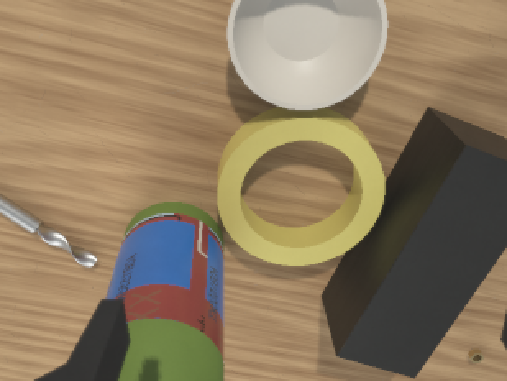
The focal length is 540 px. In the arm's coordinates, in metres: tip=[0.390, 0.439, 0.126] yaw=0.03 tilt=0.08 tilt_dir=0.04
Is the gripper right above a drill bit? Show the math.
Drill bit: pixel (35, 225)
Where the gripper would land: (265, 98)
Gap right in the image ≈ -0.151 m
Gap up in the image ≈ -0.087 m
Image right, in the arm's axes = (cos(yaw), sin(yaw)) = (cos(0.03), sin(0.03)) = (1.000, 0.030)
Image up, in the arm's axes = (-sin(yaw), cos(yaw)) = (-0.030, 1.000)
Move = gap right × image right + gap up × image up = -0.151 × (1.000, 0.030) + (-0.087) × (-0.030, 1.000) = (-0.148, -0.092) m
New position = tip + move = (0.390, 0.439) + (-0.148, -0.092) = (0.242, 0.347) m
Distance to move = √((-0.148)² + (-0.092)²) = 0.174 m
Lined up (within 0.02 m)? 0.174 ≥ 0.02, so no
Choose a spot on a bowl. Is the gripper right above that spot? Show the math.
Bowl: pixel (307, 30)
Where the gripper would land: (265, 98)
Gap right in the image ≈ 0.026 m
Gap up in the image ≈ 0.031 m
Image right, in the arm's axes = (cos(yaw), sin(yaw)) = (cos(0.03), sin(0.03)) = (1.000, 0.030)
Image up, in the arm's axes = (-sin(yaw), cos(yaw)) = (-0.030, 1.000)
Move = gap right × image right + gap up × image up = 0.026 × (1.000, 0.030) + 0.031 × (-0.030, 1.000) = (0.025, 0.032) m
New position = tip + move = (0.390, 0.439) + (0.025, 0.032) = (0.415, 0.471) m
Distance to move = √(0.025² + 0.032²) = 0.041 m
Lined up (within 0.02 m)? 0.041 ≥ 0.02, so no
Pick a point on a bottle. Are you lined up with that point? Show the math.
Bottle: pixel (161, 370)
Where the gripper would land: (265, 98)
Gap right in the image ≈ -0.056 m
Gap up in the image ≈ -0.085 m
Image right, in the arm's axes = (cos(yaw), sin(yaw)) = (cos(0.03), sin(0.03)) = (1.000, 0.030)
Image up, in the arm's axes = (-sin(yaw), cos(yaw)) = (-0.030, 1.000)
Move = gap right × image right + gap up × image up = -0.056 × (1.000, 0.030) + (-0.085) × (-0.030, 1.000) = (-0.053, -0.087) m
New position = tip + move = (0.390, 0.439) + (-0.053, -0.087) = (0.337, 0.352) m
Distance to move = √((-0.053)² + (-0.087)²) = 0.102 m
Lined up (within 0.02 m)? 0.102 ≥ 0.02, so no
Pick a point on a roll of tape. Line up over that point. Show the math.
Roll of tape: pixel (315, 235)
Where the gripper would land: (265, 98)
Gap right in the image ≈ 0.032 m
Gap up in the image ≈ -0.103 m
Image right, in the arm's axes = (cos(yaw), sin(yaw)) = (cos(0.03), sin(0.03)) = (1.000, 0.030)
Image up, in the arm's axes = (-sin(yaw), cos(yaw)) = (-0.030, 1.000)
Move = gap right × image right + gap up × image up = 0.032 × (1.000, 0.030) + (-0.103) × (-0.030, 1.000) = (0.035, -0.102) m
New position = tip + move = (0.390, 0.439) + (0.035, -0.102) = (0.425, 0.337) m
Distance to move = √(0.035² + (-0.102)²) = 0.108 m
Lined up before moving (within 0.02 m)? 0.108 ≥ 0.02, so no
